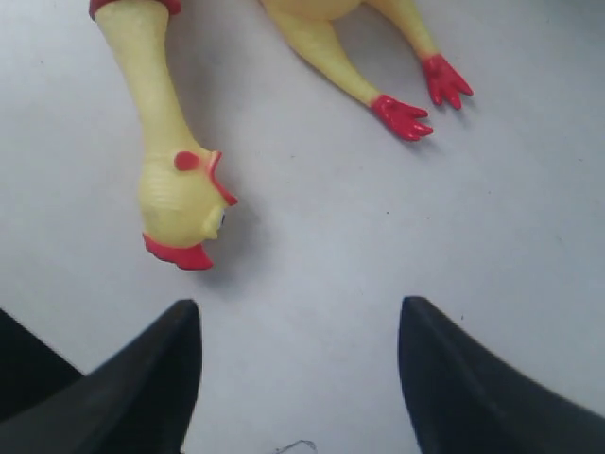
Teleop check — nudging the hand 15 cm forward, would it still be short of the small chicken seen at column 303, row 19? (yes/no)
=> Yes.
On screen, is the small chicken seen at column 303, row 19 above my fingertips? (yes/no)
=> Yes.
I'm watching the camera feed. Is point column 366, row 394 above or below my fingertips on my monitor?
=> Below.
